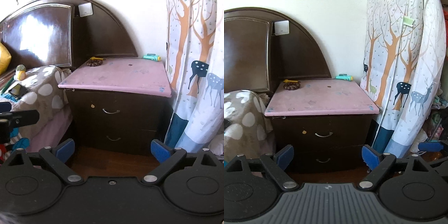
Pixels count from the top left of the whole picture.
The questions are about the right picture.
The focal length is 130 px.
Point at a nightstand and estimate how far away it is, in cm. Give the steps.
Location: (322, 102)
Edge pixels: (273, 127), (370, 123)
Apparent span = sqrt((370 - 273)^2 + (127 - 123)^2) = 97 px
Physical span: about 42.9 cm
Distance = focal length * physical span / apparent span = 130 * 42.9 / 97 = 57.5 cm
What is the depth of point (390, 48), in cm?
41.9
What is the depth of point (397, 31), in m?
0.358
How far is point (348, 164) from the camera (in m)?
0.742
